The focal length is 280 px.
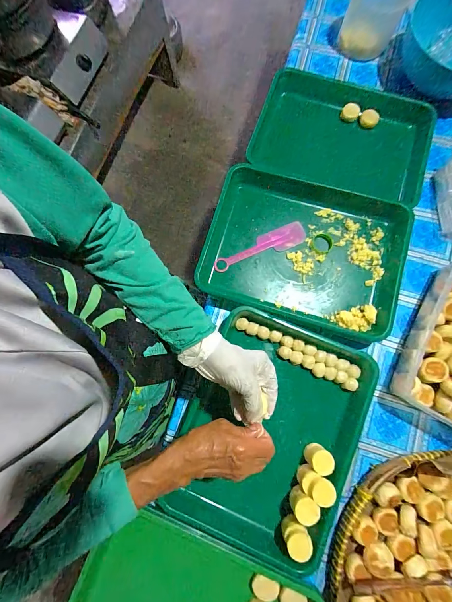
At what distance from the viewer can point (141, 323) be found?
1.134ft

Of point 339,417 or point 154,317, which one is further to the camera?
point 339,417

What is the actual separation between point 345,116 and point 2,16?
98.8 centimetres

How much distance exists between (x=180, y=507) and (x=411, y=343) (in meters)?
0.486

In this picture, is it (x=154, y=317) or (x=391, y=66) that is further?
(x=391, y=66)

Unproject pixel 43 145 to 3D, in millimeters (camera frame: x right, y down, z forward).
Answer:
(-138, -117, 205)

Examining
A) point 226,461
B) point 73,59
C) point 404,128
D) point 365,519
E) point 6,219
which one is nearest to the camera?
point 6,219

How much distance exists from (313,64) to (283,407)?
2.607ft

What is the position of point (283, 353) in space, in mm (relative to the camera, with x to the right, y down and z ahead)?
(105, 97, 512)

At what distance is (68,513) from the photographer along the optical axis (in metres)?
0.198

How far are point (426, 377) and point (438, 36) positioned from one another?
723 mm

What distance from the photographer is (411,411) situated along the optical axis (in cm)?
49.8

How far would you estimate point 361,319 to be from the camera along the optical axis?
1.704 ft

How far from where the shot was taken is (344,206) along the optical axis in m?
0.568

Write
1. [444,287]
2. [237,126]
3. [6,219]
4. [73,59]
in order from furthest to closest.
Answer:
1. [237,126]
2. [73,59]
3. [444,287]
4. [6,219]

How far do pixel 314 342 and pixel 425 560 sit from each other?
1.208ft

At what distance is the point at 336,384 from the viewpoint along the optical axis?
0.503m

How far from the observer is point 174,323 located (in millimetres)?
343

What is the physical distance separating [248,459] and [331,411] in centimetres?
21.9

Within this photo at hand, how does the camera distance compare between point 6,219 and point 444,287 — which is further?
point 444,287

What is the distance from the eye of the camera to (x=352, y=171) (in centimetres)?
70.3

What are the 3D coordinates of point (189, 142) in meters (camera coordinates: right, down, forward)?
(-0.184, -0.788, 1.388)

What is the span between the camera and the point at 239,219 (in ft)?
1.883
